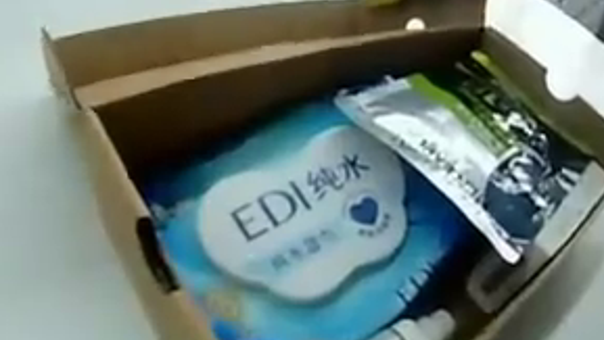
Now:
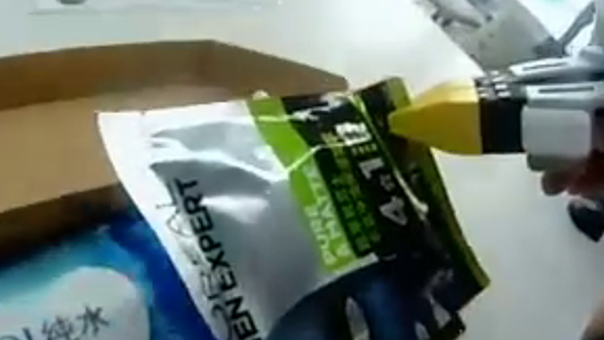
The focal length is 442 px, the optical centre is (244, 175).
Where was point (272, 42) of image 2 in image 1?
hidden
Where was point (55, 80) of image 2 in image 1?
[235, 23]
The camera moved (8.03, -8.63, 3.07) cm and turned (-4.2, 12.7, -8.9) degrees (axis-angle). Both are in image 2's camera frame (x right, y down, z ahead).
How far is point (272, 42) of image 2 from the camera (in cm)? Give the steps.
Same point in image 1: hidden, so can't triangulate
Depth by eye ≈ 50.2 cm
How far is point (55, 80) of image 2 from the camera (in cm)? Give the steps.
Same point in image 1: (235, 23)
Lens distortion: too large to triangulate
Depth by eye ≈ 30.6 cm
